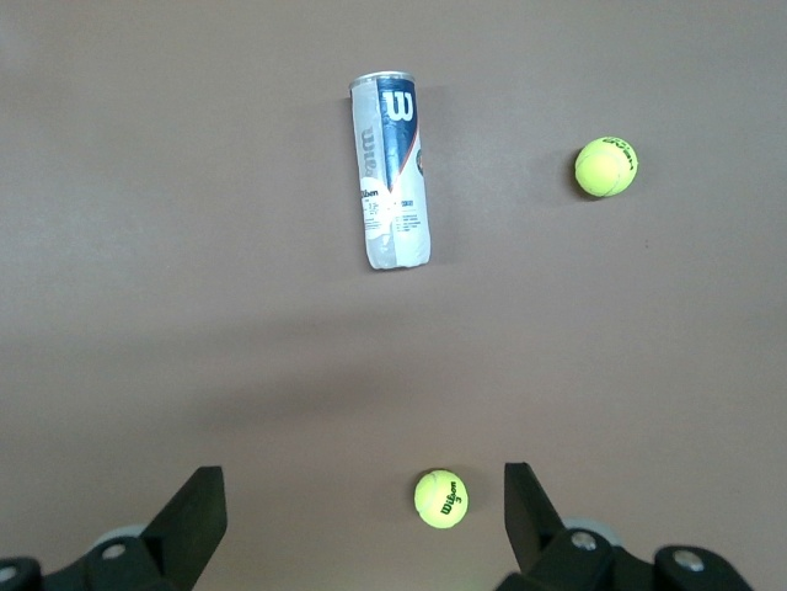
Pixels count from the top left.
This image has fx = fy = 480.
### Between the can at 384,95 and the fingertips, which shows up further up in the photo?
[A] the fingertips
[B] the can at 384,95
B

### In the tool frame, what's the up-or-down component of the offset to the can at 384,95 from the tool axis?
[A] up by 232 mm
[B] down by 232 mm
A

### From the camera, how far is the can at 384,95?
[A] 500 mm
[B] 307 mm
A

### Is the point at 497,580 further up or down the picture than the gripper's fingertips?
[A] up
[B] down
B

